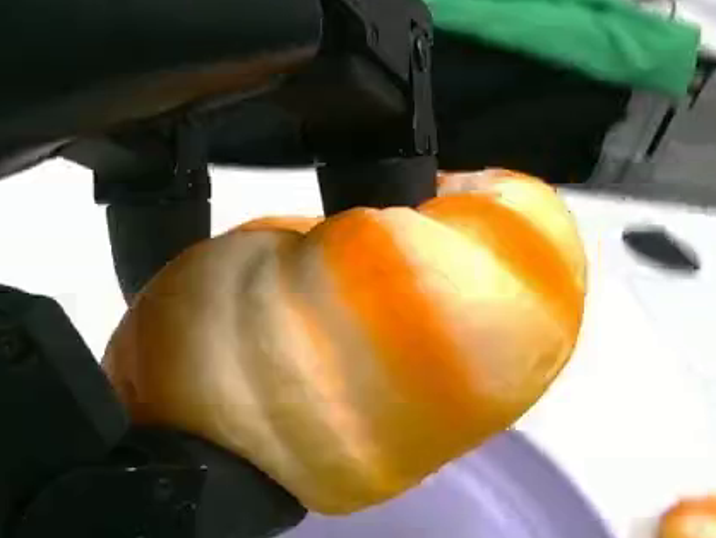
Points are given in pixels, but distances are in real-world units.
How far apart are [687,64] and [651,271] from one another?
0.355 metres

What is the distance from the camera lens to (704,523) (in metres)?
0.269

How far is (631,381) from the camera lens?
1.225ft

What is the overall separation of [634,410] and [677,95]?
1.671 feet

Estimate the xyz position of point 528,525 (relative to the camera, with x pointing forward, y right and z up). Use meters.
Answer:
(0.264, 0.065, -0.098)

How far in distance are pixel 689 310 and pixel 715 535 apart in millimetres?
218

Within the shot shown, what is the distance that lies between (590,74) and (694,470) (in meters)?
0.505

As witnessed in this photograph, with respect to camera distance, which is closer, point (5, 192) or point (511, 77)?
point (5, 192)

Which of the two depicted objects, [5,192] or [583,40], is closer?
[5,192]

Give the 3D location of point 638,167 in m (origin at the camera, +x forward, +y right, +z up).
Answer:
(0.811, 0.334, 0.123)

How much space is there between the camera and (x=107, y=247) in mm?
362

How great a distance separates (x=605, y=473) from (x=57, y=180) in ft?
1.128

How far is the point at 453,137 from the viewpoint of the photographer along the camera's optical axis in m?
0.744

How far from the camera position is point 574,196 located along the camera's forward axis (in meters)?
0.566

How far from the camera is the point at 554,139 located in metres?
0.767

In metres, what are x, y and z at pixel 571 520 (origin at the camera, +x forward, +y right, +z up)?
(0.258, 0.079, -0.094)

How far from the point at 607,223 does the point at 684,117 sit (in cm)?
34.3

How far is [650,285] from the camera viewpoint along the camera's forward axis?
1.533ft

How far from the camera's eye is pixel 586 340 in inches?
15.60

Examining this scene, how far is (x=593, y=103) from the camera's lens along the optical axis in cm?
75.2

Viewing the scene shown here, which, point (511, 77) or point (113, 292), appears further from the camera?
point (511, 77)
